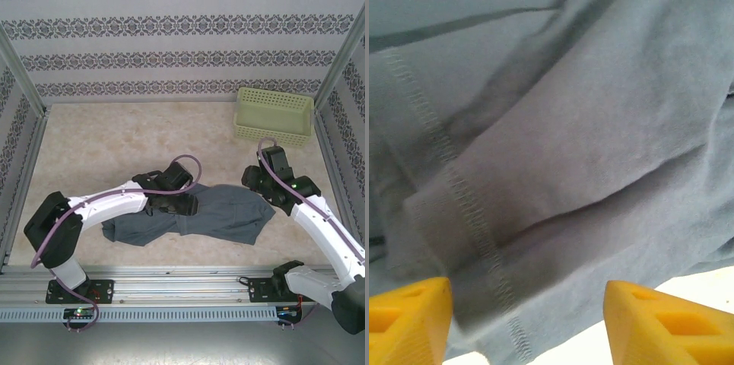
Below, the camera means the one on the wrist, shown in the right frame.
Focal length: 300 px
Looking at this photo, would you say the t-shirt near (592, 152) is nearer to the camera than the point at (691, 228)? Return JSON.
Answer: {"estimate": true}
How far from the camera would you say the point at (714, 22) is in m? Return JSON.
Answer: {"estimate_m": 0.146}
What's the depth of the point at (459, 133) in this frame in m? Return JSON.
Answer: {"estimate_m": 0.115}
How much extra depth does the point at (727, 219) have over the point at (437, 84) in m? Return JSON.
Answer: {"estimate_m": 0.065}
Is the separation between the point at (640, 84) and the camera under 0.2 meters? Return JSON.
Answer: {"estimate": true}
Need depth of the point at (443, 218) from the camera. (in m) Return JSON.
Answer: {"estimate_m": 0.101}
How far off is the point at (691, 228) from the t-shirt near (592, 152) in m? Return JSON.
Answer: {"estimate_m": 0.084}
